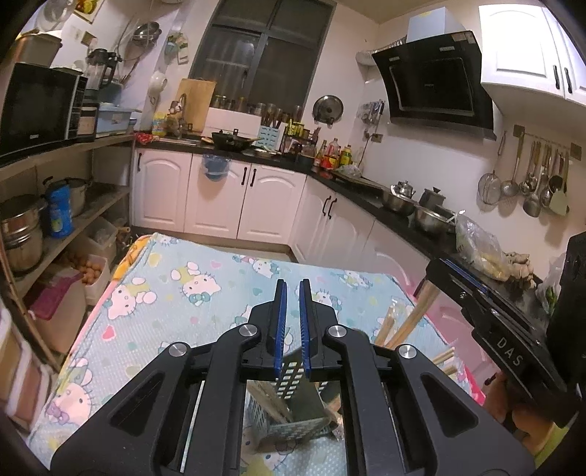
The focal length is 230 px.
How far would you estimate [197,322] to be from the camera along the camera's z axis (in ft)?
1.140

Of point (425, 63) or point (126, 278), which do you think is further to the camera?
point (425, 63)

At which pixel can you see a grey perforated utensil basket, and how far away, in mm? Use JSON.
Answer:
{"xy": [293, 406], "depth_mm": 229}

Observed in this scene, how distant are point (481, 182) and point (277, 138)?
65.07 inches

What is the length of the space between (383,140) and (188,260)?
67.81 inches

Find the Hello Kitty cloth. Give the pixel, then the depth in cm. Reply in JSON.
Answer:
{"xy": [176, 293], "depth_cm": 39.2}

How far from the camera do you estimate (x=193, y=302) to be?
0.388 metres

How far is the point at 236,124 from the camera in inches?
69.96

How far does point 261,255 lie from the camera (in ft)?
5.599

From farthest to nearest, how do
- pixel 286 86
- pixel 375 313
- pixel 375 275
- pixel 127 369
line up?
pixel 286 86 > pixel 375 275 > pixel 375 313 > pixel 127 369

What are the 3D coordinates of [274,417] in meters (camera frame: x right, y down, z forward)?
(-0.016, 0.161, 0.149)

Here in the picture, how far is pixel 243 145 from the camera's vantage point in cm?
145.5

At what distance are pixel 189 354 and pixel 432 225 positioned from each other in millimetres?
780

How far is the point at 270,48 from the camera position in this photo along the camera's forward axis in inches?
63.80

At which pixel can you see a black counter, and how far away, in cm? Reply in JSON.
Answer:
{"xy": [399, 219], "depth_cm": 77.7}

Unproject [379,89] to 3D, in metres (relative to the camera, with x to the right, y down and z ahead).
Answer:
(0.813, -1.350, 1.683)

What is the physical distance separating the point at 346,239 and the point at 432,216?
492mm

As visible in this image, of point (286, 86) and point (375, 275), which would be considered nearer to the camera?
point (375, 275)

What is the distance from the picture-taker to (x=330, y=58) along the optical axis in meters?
1.699

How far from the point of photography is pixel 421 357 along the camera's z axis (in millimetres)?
60
